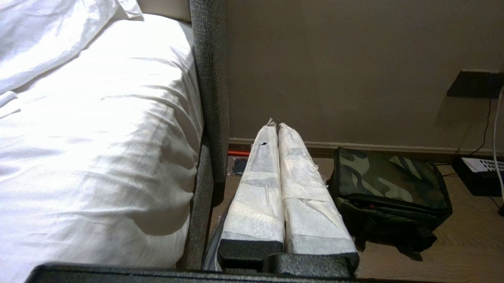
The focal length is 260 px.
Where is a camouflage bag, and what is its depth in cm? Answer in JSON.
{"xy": [387, 188], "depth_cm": 75.2}
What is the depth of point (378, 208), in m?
0.73
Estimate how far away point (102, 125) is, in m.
0.30
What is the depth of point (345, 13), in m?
0.69
